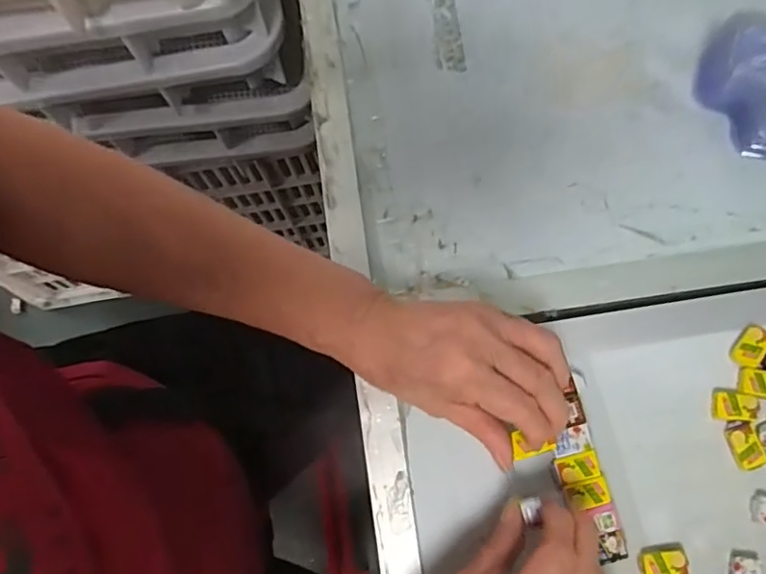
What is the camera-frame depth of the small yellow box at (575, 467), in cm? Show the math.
Edges: (556, 474), (599, 462)
Real span across the view: about 2.8 cm
Span in the image = sqrt((599 - 556)^2 + (474 - 462)^2) = 45 px
Focal length: about 580 px
Depth = focal length * real span / span in the image = 580 * 2.8 / 45 = 36.1 cm
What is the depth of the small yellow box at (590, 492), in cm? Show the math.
Edges: (564, 493), (606, 481)
Real span across the view: about 2.7 cm
Span in the image = sqrt((606 - 564)^2 + (493 - 481)^2) = 44 px
Depth = focal length * real span / span in the image = 580 * 2.7 / 44 = 35.6 cm
